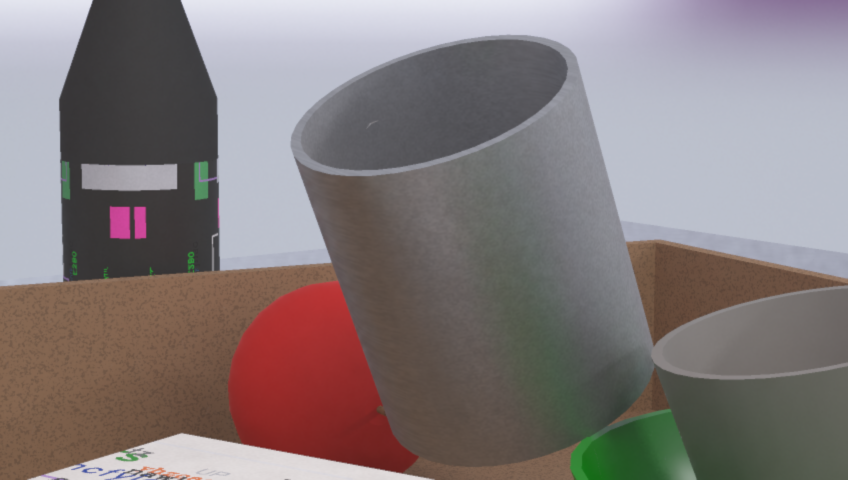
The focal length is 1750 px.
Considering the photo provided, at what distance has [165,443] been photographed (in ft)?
1.324

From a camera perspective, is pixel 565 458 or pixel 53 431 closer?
pixel 53 431

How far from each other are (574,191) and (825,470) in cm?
9.7

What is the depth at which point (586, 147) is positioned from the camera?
469 millimetres

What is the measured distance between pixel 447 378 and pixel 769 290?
23.3cm

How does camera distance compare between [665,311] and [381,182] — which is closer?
[381,182]

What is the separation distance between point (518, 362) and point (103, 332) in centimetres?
21.2

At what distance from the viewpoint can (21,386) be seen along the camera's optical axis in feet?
2.031

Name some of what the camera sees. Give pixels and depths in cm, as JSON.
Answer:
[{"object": "mug", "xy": [479, 248], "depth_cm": 45.6}]

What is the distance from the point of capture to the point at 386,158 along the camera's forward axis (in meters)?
0.523

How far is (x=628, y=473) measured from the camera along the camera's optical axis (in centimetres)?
49.6

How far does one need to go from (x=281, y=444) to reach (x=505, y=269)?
15.5 centimetres

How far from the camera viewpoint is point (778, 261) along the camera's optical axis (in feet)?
18.945

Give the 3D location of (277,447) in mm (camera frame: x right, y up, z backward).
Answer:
(-49, -69, -586)

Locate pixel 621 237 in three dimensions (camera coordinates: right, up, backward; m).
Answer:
(0.055, 0.001, -0.492)

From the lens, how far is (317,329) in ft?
1.916

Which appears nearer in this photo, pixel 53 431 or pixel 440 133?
pixel 440 133

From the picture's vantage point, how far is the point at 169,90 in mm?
647
